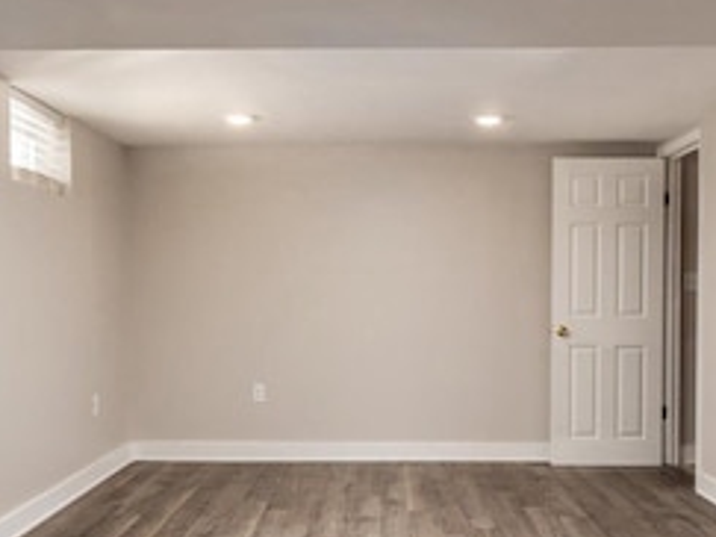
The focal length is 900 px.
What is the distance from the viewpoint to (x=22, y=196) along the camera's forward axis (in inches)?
176

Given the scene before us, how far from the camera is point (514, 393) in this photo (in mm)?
6136

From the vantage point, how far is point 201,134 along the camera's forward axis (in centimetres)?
578

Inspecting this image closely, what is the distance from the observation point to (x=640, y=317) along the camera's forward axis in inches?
234

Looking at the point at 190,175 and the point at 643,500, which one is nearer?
the point at 643,500

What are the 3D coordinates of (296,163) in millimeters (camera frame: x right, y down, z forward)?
(-420, -705, 6245)

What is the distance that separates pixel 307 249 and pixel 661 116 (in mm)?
2444

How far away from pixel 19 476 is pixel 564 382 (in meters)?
3.42

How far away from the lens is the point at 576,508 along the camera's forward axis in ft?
15.7

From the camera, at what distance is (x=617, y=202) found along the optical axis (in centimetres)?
596

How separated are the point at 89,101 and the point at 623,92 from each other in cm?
275

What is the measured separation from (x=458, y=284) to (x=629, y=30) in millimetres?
3544

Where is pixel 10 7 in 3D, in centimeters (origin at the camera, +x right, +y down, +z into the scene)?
(-97, -72, 259)

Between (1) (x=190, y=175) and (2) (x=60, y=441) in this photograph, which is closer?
(2) (x=60, y=441)

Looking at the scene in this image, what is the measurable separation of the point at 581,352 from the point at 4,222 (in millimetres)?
3647

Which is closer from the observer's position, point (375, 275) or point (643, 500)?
point (643, 500)

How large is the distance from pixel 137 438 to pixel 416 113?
2968 mm

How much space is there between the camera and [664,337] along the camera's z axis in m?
5.97

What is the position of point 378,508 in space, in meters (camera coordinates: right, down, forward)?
(0.11, 1.30, 4.81)

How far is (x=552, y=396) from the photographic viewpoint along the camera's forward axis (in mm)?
5998

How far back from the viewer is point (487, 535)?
14.0 ft
